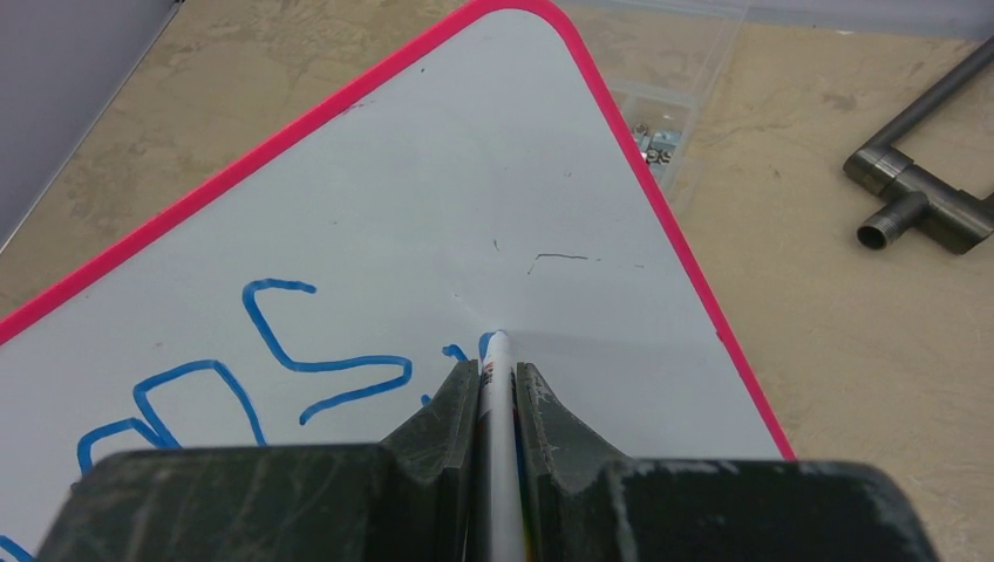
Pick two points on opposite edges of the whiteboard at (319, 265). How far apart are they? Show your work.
Physical size ≈ 20.1 cm
Edge pixels: (38, 299), (675, 223)
Size in the image = √((675 - 38)² + (299 - 223)²) = 642 px
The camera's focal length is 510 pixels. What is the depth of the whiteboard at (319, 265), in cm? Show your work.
Distance from the camera = focal length × physical size / size in the image = 510 × 20.1 / 642 = 16.0 cm
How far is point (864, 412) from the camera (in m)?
0.29
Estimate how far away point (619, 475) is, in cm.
3.6
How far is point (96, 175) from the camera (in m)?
0.52
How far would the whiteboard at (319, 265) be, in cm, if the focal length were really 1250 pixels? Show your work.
Distance from the camera = focal length × physical size / size in the image = 1250 × 20.1 / 642 = 39.1 cm
